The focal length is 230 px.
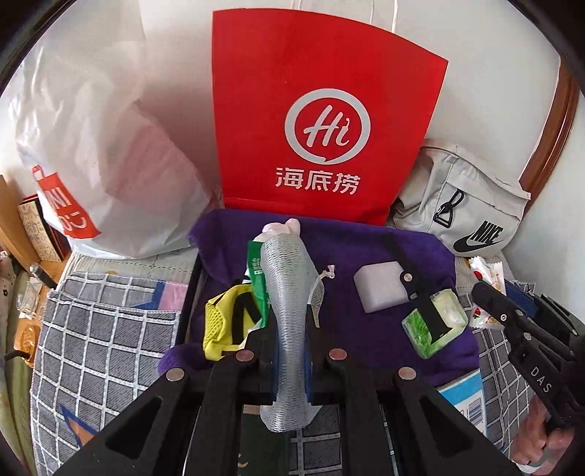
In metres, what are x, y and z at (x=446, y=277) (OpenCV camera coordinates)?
(0.221, 0.032, 0.259)

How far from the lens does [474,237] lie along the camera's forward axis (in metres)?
0.279

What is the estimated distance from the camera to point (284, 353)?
0.352ft

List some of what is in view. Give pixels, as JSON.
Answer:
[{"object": "grey mesh pouch", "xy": [288, 311]}]

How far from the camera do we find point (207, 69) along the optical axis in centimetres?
20.8

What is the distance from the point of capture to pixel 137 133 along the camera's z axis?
0.145 meters

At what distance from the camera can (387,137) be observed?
0.196m

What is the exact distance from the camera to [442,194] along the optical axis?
264 millimetres

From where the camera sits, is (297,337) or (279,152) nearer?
(297,337)

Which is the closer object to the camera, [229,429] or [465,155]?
[229,429]

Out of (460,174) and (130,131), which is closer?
(130,131)

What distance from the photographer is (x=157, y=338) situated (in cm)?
20.0

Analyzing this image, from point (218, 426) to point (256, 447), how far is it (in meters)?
0.112

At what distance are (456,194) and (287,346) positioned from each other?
31.6 cm

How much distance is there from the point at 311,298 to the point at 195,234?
6.64 inches

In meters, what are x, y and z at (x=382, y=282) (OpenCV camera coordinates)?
(0.106, 0.031, 0.239)

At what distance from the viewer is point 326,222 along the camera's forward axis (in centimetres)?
28.2

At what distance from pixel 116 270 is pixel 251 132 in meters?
0.242
